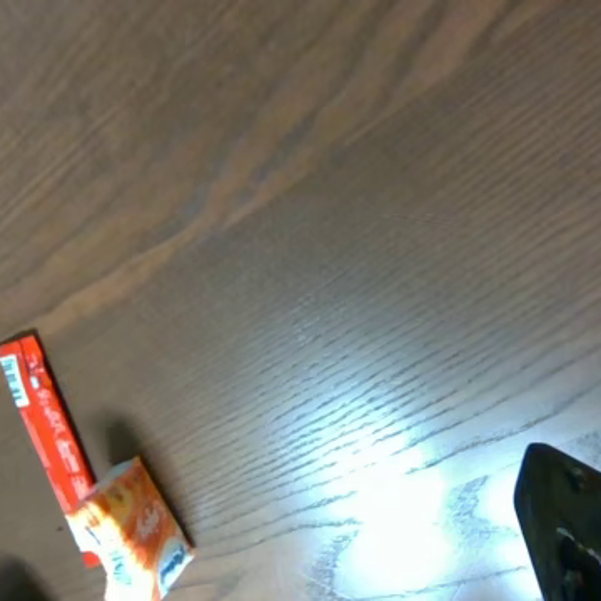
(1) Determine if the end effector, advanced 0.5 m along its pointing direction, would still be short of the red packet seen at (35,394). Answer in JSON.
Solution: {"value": false}
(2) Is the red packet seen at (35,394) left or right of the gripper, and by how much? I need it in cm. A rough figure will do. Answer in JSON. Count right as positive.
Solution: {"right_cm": -13}
